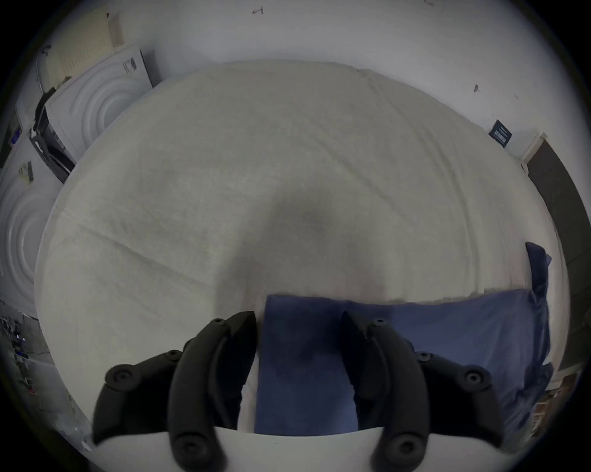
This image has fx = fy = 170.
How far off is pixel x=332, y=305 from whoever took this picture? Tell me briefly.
Roughly 4.2 inches from the viewpoint.

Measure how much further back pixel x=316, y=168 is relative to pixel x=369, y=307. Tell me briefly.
Around 1.8 inches deeper.

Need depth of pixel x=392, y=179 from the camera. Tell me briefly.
Estimated at 6.0 inches.

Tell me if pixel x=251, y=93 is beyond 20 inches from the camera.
no

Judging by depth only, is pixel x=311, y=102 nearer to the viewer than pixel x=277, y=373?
no

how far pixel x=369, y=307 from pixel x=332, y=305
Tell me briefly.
Close to 1.0 inches.

